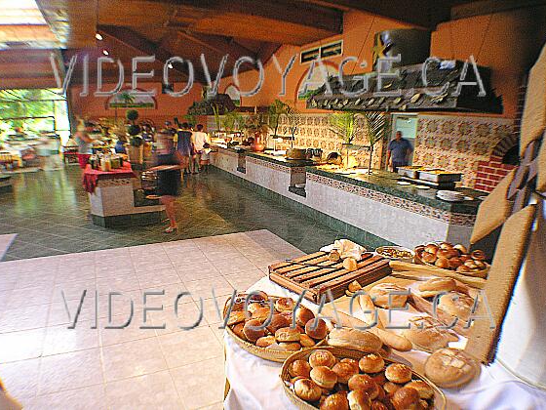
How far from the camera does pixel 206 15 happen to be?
7.34 metres

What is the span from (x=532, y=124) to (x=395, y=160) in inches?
259

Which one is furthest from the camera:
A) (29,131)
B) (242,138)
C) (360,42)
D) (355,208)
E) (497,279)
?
(29,131)

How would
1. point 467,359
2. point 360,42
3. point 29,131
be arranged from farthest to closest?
point 29,131, point 360,42, point 467,359

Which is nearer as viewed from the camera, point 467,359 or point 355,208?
point 467,359

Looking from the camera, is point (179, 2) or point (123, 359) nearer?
point (123, 359)

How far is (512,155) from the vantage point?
531 cm

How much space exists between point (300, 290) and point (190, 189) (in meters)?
8.80

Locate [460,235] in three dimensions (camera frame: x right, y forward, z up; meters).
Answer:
(2.30, 4.38, -0.38)

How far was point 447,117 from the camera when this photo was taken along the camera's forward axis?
6.09 m

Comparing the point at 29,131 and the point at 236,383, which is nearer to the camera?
the point at 236,383

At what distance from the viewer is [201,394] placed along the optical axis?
8.90ft

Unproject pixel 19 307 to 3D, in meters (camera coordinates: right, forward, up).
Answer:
(-2.68, 3.97, -1.09)

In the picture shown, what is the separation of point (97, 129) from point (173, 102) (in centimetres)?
699

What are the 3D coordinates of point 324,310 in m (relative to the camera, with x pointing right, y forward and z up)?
(0.24, 1.72, -0.50)

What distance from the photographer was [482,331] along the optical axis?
3.93 ft

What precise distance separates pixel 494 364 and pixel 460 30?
603 centimetres

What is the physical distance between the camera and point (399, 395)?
3.75 ft

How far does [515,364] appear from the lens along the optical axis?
3.82ft

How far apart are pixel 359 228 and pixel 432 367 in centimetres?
485

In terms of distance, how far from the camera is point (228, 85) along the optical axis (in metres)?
16.5

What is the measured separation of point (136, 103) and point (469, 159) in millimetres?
16604

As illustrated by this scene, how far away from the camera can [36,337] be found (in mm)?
3436
